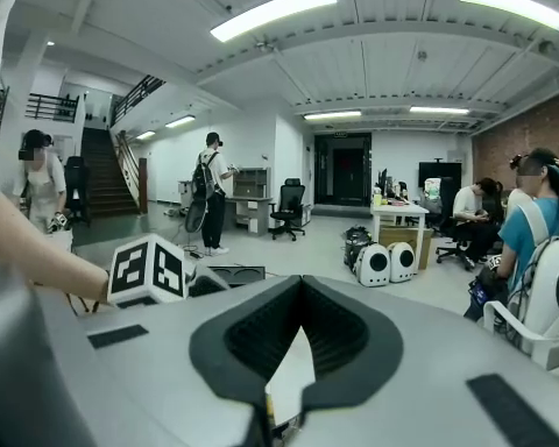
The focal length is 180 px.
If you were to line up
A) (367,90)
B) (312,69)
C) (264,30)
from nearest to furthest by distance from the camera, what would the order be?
(264,30) < (312,69) < (367,90)

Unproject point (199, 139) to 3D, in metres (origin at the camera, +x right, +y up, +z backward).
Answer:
(-2.081, 2.053, -4.001)

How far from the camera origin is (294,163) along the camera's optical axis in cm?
393.1

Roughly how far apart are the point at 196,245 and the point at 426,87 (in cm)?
492.1

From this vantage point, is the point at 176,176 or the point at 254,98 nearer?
the point at 254,98

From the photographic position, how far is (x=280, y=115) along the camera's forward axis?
3165 millimetres

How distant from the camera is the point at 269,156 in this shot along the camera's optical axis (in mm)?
3261

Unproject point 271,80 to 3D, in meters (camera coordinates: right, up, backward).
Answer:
(-0.211, 2.499, -2.509)

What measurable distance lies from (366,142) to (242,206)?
3.624m

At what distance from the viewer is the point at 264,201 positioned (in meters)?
3.267

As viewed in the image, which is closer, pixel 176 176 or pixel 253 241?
pixel 253 241

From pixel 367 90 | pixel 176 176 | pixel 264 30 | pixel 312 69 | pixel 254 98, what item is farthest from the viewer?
pixel 176 176

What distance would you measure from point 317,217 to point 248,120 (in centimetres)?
302.0

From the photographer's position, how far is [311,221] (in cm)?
428.3

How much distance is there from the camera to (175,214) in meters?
4.001

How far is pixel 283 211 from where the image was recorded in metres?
3.548

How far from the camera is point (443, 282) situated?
1422 mm

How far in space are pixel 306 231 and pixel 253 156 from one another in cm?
188.5

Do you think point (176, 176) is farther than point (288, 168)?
Yes

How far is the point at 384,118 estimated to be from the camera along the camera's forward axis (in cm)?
319.9

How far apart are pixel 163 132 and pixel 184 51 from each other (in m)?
3.824

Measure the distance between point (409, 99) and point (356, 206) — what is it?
2978 millimetres

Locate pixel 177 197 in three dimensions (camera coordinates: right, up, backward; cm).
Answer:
(-288.8, 65.6, -468.2)
